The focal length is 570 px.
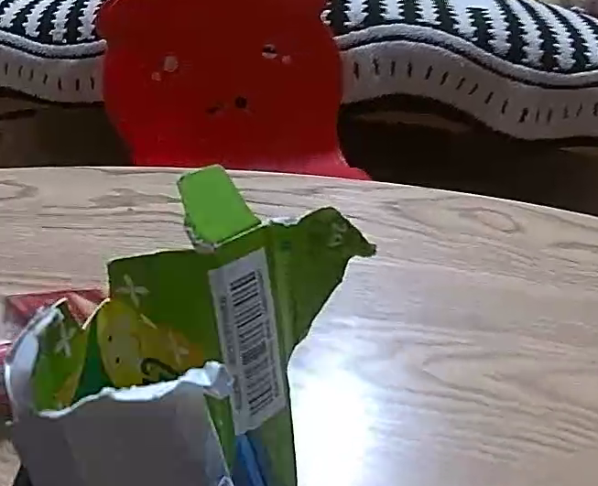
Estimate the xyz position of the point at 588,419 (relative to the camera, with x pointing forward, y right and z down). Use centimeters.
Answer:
(30.3, 18.6, 9.8)

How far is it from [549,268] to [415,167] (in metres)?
0.642

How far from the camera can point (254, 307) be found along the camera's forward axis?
0.121m

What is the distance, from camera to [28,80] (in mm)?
1014

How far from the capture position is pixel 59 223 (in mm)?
435

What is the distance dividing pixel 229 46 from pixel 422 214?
1.437 ft

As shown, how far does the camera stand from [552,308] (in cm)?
37.9

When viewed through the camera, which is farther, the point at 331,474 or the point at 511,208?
the point at 511,208

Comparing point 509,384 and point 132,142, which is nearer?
point 509,384

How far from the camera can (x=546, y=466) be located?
278 millimetres

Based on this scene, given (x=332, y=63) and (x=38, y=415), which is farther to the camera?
(x=332, y=63)

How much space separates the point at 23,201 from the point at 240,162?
0.388 meters

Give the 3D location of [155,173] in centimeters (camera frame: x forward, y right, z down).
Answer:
(49.7, -12.8, -6.4)

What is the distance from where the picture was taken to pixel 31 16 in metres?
0.990

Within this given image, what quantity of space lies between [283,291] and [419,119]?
916 mm

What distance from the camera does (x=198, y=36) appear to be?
2.430ft

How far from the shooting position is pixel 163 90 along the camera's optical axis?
744 mm
